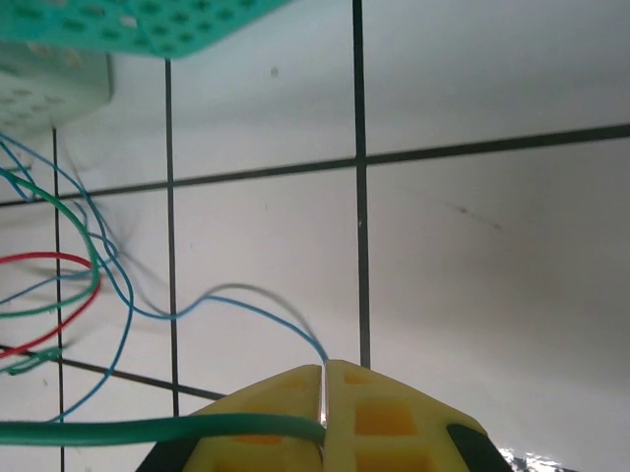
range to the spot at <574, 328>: 11.3 centimetres
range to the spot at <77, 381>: 23.0 centimetres
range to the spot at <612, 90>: 10.8 centimetres
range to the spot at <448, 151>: 12.9 centimetres
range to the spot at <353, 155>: 14.5 centimetres
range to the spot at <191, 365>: 18.5 centimetres
